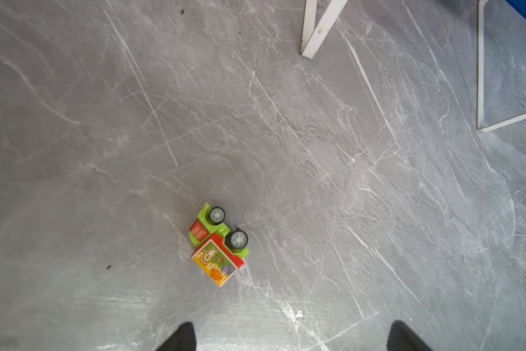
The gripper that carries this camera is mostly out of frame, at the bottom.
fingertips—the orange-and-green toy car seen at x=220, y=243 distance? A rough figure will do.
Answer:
About 90 millimetres.
